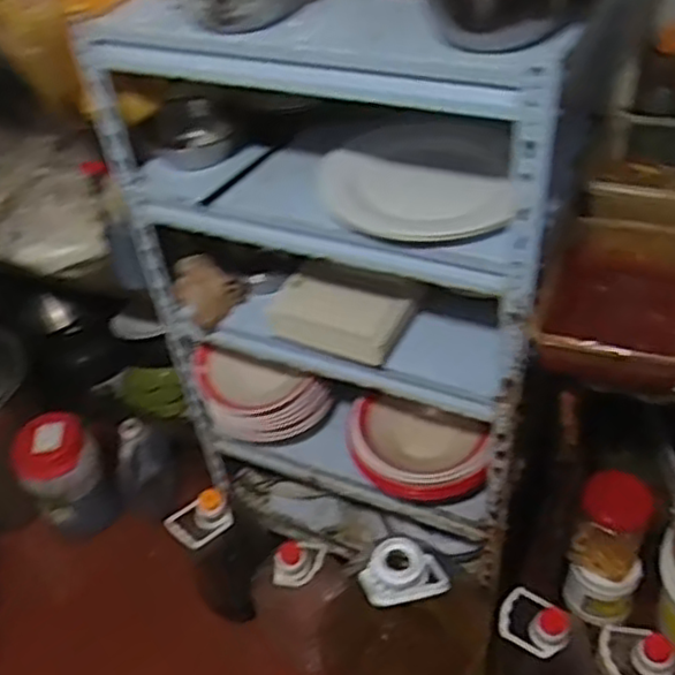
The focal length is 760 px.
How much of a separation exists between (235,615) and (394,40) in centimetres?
117.2

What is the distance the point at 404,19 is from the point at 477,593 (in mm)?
995

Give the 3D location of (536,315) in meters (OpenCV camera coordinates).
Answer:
(0.234, -0.026, 0.900)

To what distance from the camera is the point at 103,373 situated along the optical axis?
6.347 ft

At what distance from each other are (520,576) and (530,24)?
3.109 feet

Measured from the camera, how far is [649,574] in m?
1.33

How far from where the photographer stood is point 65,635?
1621 millimetres

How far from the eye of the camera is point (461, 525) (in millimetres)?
1277

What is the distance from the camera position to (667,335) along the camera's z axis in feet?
2.96

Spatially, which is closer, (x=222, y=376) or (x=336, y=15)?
(x=336, y=15)

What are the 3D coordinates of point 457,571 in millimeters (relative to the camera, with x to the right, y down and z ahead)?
(223, 435, 1424)

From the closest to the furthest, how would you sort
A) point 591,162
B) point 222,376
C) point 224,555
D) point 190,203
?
point 190,203
point 591,162
point 222,376
point 224,555

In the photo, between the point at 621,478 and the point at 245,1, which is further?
the point at 621,478

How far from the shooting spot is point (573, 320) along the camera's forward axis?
0.95 m

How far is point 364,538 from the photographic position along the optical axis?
1.51m

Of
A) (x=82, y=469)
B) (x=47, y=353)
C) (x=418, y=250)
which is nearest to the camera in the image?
(x=418, y=250)

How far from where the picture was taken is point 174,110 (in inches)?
42.40

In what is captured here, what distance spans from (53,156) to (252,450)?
778 mm

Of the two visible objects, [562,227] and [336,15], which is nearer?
[336,15]

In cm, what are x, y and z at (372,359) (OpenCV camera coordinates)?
(4.9, 3.2, 107.8)

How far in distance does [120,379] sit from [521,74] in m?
1.46

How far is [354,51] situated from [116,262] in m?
0.83

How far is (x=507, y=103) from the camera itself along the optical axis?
0.75 meters
